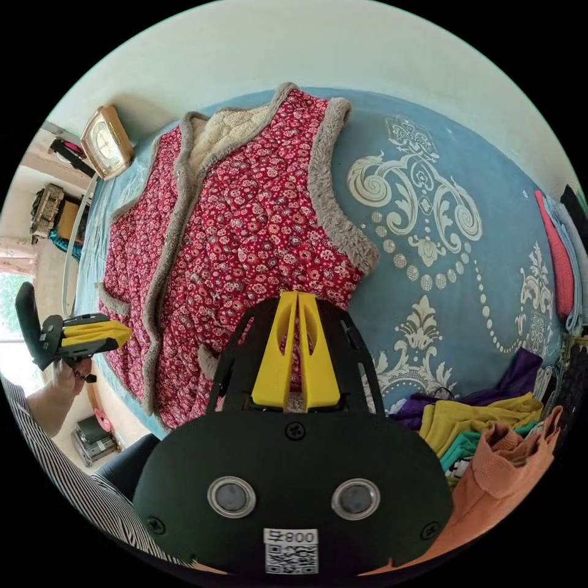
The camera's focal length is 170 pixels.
> What's the depth of the blue bedspread at x=441, y=257 in this frame? Tell me briefly.
Estimated at 17.4 cm.
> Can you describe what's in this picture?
A red floral quilted vest with grey fuzzy trim lies on a blue patterned bed, with folded clothes to the right, black and yellow grippers in front, and a person's hand holding one of them at the left.
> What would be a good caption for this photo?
A floral quilted vest laid out on a bed beside piles of folded clothes.
> Give the depth of the surface at x=314, y=276 relative to the camera. Tell me briefly.
Close to 17.2 cm.
> Who is nearer to the camera, the surface at x=353, y=264 or the surface at x=388, y=229? Answer in a sentence.
The surface at x=353, y=264 is the nearer one.
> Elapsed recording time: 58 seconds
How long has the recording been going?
The recording has been going for 58 seconds.
> Let me check the distance from the surface at x=285, y=421 to the blue bedspread at x=441, y=257. Tell me briefly.
Somewhere around 25.5 cm.
